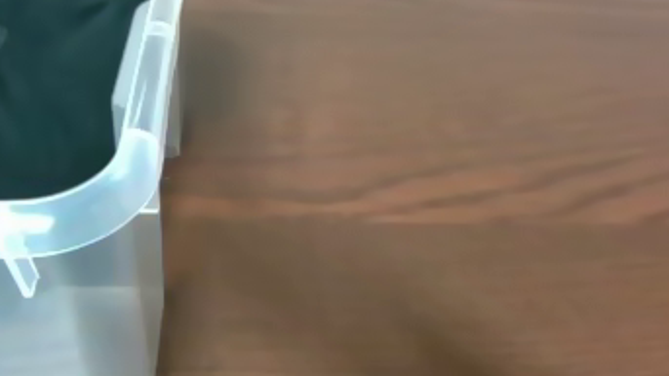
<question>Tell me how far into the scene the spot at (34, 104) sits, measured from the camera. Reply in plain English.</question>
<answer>The spot at (34, 104) is at a depth of 24.1 cm.</answer>
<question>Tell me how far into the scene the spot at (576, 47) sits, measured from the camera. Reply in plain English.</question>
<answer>The spot at (576, 47) is at a depth of 46.2 cm.</answer>
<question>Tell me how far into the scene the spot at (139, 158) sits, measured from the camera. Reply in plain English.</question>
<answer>The spot at (139, 158) is at a depth of 14.7 cm.</answer>
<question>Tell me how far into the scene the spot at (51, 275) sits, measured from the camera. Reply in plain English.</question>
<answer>The spot at (51, 275) is at a depth of 15.1 cm.</answer>
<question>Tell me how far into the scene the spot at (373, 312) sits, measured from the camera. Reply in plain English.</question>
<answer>The spot at (373, 312) is at a depth of 27.8 cm.</answer>
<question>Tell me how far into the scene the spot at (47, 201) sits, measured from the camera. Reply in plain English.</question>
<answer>The spot at (47, 201) is at a depth of 13.2 cm.</answer>
